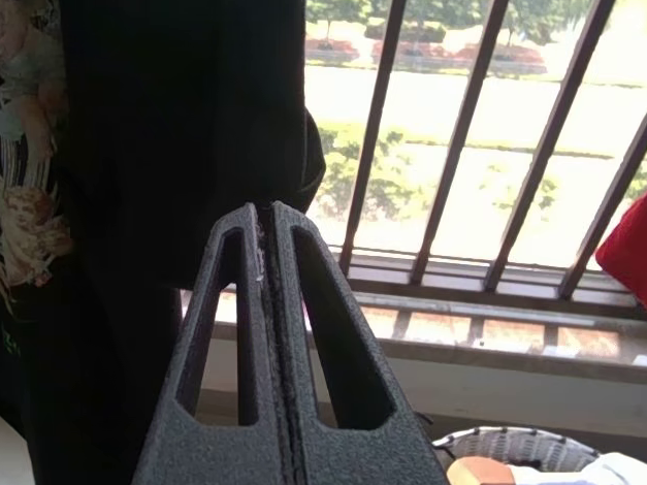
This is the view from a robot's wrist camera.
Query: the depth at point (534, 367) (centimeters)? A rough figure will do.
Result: 127 centimeters.
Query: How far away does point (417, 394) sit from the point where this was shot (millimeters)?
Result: 1326 millimeters.
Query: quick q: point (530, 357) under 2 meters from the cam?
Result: Yes.
